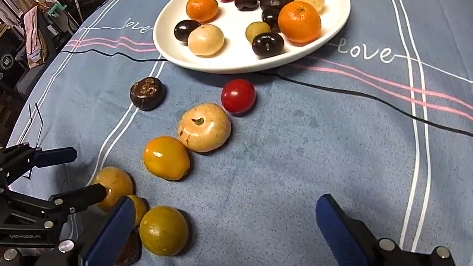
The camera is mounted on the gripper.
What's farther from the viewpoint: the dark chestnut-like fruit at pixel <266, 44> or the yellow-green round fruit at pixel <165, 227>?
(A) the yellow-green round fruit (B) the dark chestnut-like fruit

B

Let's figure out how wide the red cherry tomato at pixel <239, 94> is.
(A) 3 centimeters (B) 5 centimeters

A

